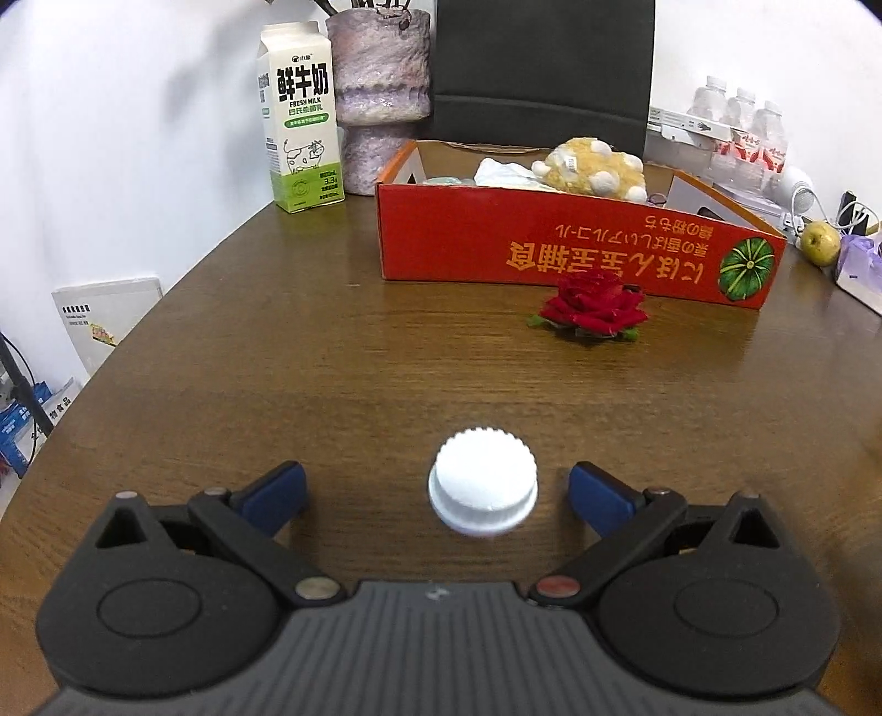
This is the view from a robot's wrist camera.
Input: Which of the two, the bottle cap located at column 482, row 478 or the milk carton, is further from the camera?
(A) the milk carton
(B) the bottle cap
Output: A
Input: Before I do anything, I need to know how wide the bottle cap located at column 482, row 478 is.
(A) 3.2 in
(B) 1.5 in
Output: B
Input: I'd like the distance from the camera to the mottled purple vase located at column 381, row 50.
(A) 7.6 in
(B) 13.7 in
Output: B
